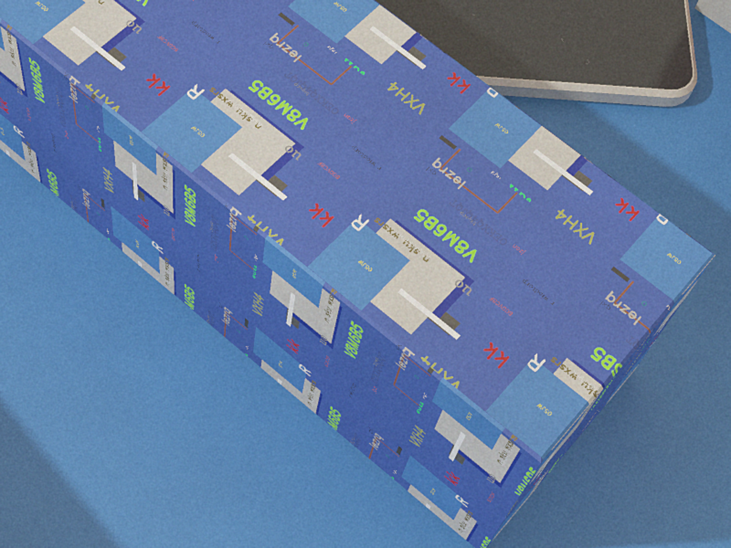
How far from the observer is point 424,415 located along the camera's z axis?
1.127 feet

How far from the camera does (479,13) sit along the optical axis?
1.491ft

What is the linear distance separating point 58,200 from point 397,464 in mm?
127

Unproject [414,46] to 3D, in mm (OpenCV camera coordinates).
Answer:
(13, -58, 366)

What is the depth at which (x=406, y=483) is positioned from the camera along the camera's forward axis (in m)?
0.383

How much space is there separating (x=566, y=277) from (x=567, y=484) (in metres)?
0.079

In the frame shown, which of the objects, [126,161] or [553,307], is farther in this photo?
[126,161]

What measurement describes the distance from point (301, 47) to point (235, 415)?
0.337ft

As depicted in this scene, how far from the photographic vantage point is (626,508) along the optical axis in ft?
1.286

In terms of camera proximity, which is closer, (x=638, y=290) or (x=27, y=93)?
(x=638, y=290)

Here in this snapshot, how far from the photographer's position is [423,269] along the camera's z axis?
0.336 meters

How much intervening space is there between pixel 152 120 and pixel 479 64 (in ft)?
0.442

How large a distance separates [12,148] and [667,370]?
200 mm

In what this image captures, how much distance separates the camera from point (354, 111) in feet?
1.162

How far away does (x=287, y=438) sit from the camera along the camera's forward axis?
39.0 centimetres

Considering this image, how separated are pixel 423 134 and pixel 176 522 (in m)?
0.121

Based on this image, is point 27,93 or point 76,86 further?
point 27,93

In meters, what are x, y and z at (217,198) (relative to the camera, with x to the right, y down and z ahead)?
(-0.035, -0.018, 0.339)

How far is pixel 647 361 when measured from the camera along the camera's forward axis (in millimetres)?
413

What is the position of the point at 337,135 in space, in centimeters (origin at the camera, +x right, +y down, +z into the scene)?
(-0.7, -3.4, 35.0)

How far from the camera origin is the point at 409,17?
0.450 metres
